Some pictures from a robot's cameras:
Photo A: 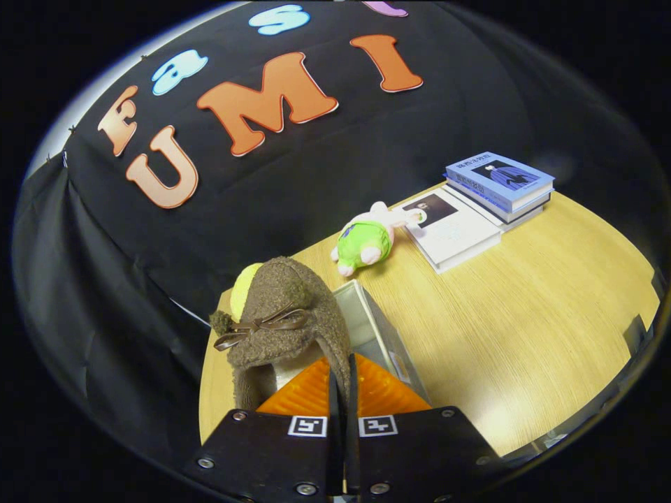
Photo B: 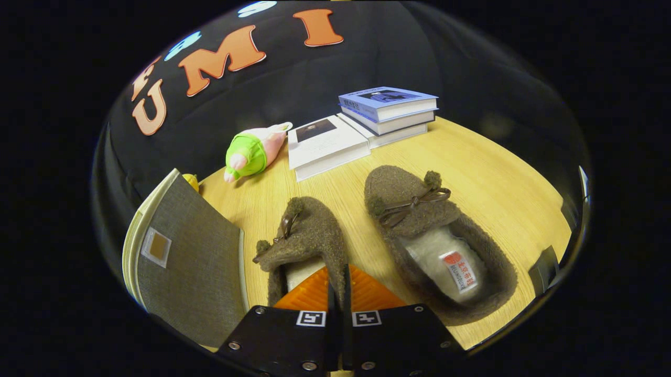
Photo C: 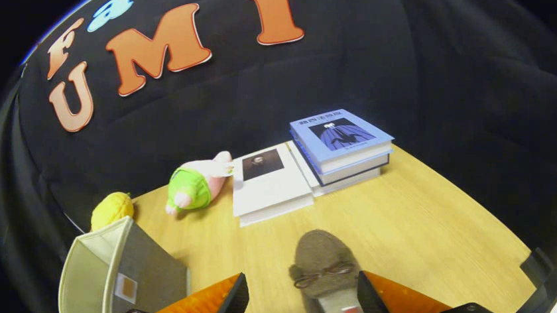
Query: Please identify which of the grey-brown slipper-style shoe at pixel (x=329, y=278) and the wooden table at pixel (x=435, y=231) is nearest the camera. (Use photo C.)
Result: the grey-brown slipper-style shoe
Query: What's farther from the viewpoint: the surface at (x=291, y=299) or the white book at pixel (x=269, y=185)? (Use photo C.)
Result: the white book at pixel (x=269, y=185)
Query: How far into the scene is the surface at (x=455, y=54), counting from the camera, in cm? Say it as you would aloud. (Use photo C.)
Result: fifty-two centimetres
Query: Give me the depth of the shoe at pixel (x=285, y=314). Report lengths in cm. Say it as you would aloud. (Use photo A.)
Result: fifteen centimetres
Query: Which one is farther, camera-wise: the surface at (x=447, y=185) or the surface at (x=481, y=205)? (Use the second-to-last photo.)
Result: the surface at (x=447, y=185)
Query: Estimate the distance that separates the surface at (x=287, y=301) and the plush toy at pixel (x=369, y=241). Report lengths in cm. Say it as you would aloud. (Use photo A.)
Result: thirty-two centimetres
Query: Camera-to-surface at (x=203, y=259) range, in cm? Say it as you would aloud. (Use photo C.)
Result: thirty-six centimetres
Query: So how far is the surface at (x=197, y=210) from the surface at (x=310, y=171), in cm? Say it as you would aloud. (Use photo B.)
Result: twenty-two centimetres
